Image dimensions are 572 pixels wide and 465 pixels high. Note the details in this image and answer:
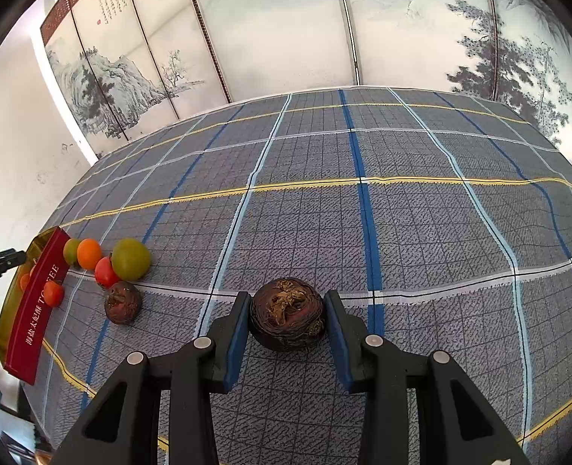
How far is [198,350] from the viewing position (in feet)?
0.221

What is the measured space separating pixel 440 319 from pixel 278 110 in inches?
15.15

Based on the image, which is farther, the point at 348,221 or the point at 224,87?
the point at 224,87

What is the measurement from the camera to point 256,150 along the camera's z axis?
0.880 ft

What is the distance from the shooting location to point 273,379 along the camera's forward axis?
0.102 metres

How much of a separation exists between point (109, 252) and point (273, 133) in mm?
258

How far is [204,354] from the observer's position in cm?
6.6

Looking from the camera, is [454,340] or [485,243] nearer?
[454,340]

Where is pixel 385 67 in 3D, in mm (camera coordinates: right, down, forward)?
(324, -545, 565)

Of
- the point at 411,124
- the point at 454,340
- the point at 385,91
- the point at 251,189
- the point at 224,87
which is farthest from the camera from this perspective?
the point at 224,87

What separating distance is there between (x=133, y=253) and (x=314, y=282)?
0.142 metres

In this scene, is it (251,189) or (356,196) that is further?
(251,189)

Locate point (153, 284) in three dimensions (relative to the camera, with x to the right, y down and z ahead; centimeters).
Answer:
(-10.8, 4.2, 16.3)

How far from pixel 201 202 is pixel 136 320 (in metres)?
0.129

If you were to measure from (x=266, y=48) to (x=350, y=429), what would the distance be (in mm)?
909

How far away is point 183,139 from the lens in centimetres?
38.5

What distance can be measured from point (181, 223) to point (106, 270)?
8.7 centimetres

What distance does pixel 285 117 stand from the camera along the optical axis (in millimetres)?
331

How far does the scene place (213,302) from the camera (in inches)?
5.57

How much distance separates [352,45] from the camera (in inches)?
21.51

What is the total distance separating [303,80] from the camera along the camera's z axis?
0.688 metres

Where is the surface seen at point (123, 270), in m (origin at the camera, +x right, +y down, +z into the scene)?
(-0.131, 0.030, 0.152)

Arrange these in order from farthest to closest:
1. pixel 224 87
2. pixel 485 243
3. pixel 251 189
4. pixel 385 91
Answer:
1. pixel 224 87
2. pixel 385 91
3. pixel 251 189
4. pixel 485 243
